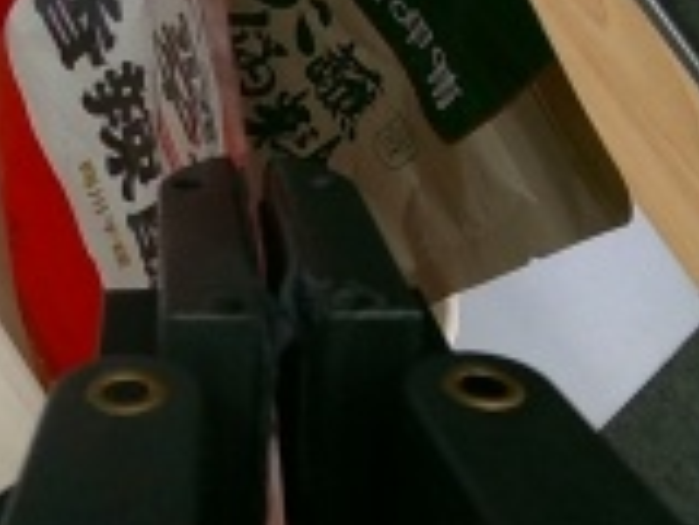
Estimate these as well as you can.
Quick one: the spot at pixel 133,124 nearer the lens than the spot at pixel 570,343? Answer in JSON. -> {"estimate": true}
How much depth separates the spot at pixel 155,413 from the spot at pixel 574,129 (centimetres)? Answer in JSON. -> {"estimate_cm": 9}
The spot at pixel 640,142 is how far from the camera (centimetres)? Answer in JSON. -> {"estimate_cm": 41}
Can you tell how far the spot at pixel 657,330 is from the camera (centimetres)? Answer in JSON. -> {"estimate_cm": 38}
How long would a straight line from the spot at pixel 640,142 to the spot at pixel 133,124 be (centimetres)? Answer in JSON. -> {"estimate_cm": 27}
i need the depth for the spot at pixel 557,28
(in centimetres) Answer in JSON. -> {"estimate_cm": 40}
